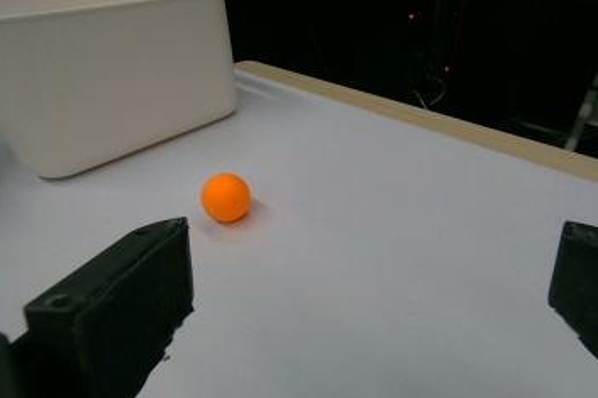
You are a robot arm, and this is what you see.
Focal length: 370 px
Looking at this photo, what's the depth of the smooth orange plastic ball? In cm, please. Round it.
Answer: Its depth is about 29 cm.
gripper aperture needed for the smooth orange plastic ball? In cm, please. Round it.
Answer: About 4 cm.
